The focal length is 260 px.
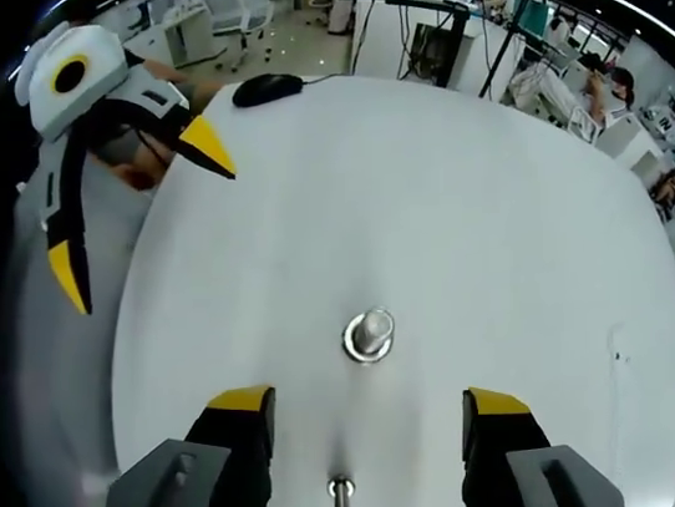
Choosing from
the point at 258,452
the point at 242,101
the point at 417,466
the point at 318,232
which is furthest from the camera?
the point at 242,101

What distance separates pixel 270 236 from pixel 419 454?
22.3 cm

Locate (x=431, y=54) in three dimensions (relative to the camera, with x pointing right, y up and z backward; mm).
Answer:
(706, 1643, -1590)

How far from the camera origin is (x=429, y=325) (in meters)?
0.199

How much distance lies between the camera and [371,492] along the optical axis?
0.448 ft

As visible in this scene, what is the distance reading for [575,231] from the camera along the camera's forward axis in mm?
252

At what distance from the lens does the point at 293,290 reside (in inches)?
8.37

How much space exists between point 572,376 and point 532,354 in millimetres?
70

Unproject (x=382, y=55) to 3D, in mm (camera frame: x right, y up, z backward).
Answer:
(274, 1374, -1424)

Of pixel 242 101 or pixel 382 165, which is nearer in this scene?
pixel 382 165

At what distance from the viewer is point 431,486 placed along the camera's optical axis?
13.6cm

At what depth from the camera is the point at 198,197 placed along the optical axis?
260 millimetres

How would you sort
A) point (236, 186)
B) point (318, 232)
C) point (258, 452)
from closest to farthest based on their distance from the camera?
1. point (258, 452)
2. point (318, 232)
3. point (236, 186)

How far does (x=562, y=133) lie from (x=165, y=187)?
72.5 centimetres

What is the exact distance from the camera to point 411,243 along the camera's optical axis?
0.234m

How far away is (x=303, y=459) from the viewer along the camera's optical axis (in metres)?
0.151

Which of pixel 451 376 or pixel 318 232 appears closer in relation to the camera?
pixel 451 376

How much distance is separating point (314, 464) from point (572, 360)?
0.885 feet

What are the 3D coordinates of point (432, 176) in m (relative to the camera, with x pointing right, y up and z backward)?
(0.105, 0.088, -0.275)

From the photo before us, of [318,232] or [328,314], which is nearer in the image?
[328,314]

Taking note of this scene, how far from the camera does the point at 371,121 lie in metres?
0.319

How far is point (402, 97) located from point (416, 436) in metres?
0.436

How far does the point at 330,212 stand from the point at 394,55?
1801 millimetres
